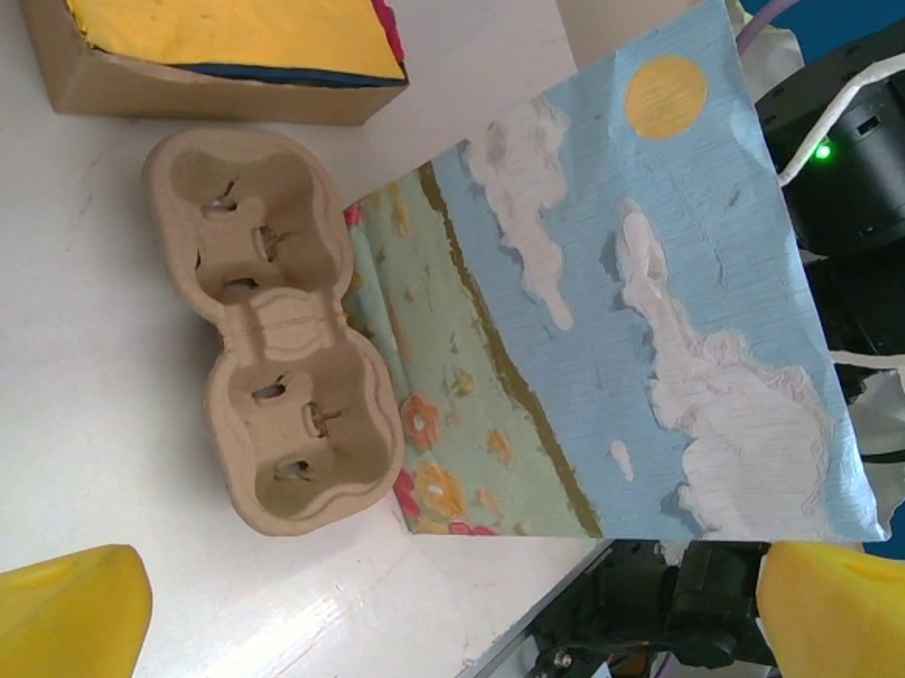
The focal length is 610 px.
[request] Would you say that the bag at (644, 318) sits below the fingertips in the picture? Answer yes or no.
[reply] no
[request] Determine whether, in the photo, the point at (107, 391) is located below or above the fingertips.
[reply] above
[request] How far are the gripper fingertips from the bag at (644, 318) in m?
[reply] ~0.178 m
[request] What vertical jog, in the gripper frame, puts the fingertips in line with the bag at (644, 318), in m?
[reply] down: 0.024 m
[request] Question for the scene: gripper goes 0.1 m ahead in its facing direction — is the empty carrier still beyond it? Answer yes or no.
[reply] yes
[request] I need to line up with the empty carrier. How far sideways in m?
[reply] left: 0.087 m
